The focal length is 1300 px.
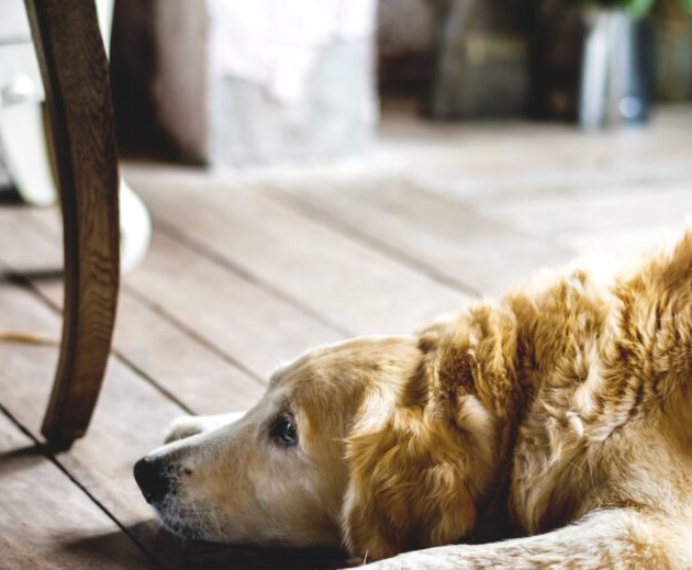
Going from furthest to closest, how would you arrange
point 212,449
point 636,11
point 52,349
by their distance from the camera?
point 636,11 > point 52,349 > point 212,449

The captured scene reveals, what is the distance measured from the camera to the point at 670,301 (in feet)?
5.14

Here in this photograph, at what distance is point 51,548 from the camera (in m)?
1.65

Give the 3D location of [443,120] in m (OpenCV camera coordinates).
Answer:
(0.31, -0.53, 4.14)

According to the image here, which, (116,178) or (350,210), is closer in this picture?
(116,178)

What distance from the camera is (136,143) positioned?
3.76m

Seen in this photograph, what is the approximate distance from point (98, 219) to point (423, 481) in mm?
603

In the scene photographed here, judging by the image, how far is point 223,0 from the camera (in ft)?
11.1

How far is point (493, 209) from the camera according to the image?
3.22 meters

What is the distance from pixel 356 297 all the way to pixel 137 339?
456 mm

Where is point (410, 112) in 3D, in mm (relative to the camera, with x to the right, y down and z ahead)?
(210, -564, 4235)

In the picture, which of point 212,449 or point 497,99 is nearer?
point 212,449

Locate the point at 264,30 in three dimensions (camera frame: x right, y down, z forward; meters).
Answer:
(-0.22, -0.68, 3.46)

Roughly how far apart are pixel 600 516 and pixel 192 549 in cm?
53

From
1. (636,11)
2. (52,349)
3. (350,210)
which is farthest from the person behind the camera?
(636,11)

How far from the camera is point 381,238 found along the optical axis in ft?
9.75

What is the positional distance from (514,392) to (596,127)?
2660 millimetres

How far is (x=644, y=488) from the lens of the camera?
1.45 meters

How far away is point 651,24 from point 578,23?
0.24m

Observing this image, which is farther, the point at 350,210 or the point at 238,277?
the point at 350,210

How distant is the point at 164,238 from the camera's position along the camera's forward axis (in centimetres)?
297

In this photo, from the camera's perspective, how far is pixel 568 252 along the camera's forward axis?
2.87 metres

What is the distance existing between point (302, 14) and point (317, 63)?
14cm
